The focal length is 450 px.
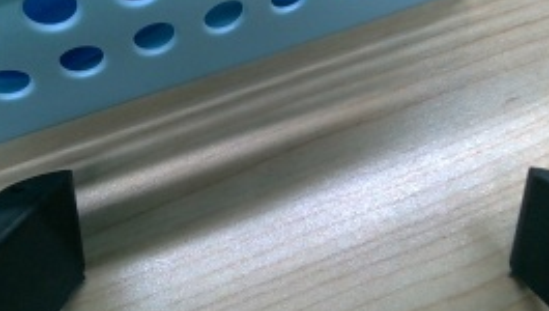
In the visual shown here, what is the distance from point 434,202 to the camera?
10.4 cm

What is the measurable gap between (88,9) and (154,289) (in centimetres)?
5.7

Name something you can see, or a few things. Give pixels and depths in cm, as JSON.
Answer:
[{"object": "holed wall", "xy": [152, 5], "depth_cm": 8.2}]

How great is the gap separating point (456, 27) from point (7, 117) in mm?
114

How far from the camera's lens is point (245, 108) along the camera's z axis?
112 mm

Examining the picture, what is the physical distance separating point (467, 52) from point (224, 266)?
0.084 meters

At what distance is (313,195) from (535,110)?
0.199 ft

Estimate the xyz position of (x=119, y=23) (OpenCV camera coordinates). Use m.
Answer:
(-0.029, -0.025, 0.082)

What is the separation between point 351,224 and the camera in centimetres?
10.1

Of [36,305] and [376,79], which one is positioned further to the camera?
[376,79]

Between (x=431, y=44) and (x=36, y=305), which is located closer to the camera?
(x=36, y=305)

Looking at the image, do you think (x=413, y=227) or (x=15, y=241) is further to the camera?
(x=413, y=227)

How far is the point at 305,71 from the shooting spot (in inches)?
4.60

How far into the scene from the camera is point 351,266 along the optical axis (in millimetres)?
97

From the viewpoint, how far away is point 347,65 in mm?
118

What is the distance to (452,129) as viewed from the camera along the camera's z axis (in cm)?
11.2

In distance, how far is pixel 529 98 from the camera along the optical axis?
0.116m

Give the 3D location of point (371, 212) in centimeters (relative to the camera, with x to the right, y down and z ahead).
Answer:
(2.2, 1.3, 10.2)
